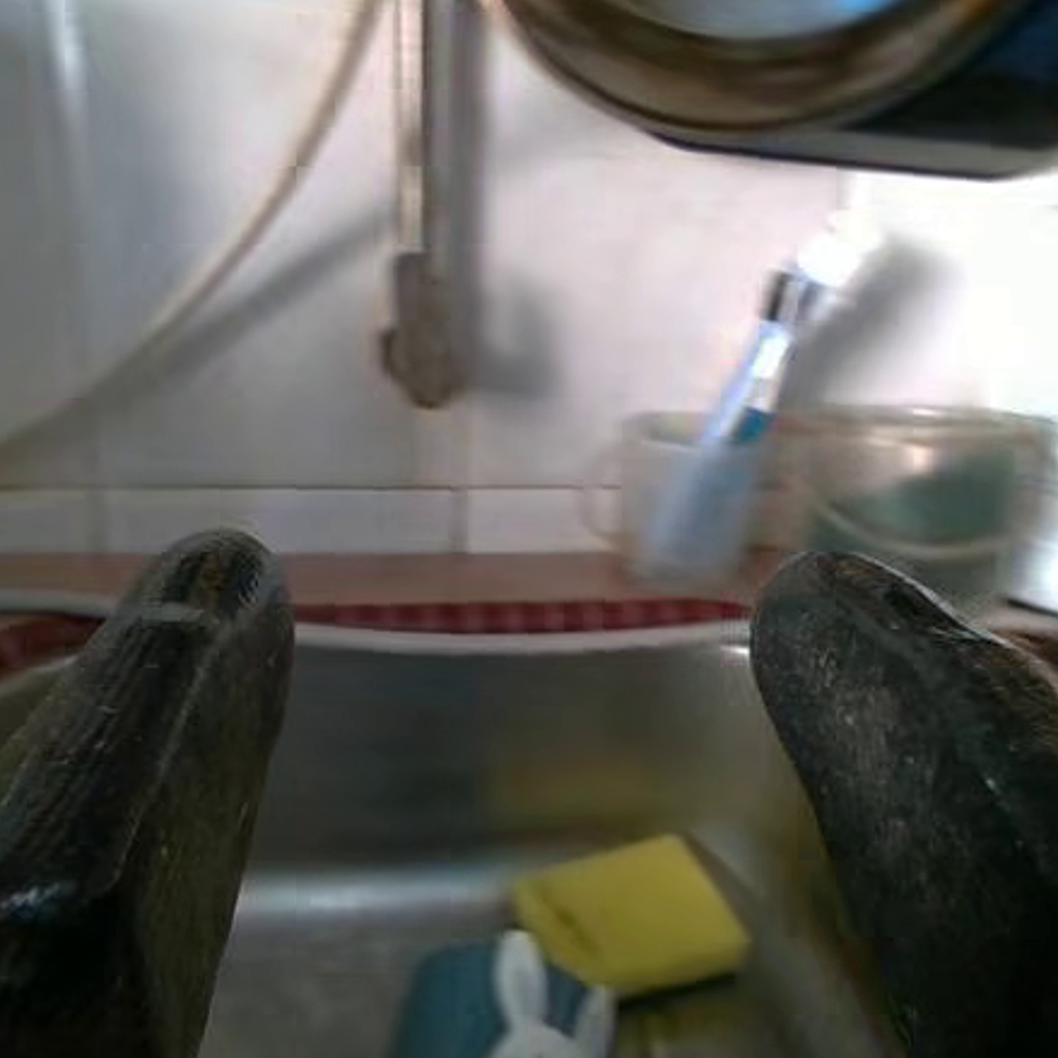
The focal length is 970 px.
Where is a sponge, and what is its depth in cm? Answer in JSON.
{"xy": [635, 909], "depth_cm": 44.8}
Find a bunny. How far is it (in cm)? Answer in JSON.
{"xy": [529, 1030], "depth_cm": 33.0}
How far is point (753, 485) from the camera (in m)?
0.46
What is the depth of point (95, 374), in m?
0.46
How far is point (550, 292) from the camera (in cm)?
48.0
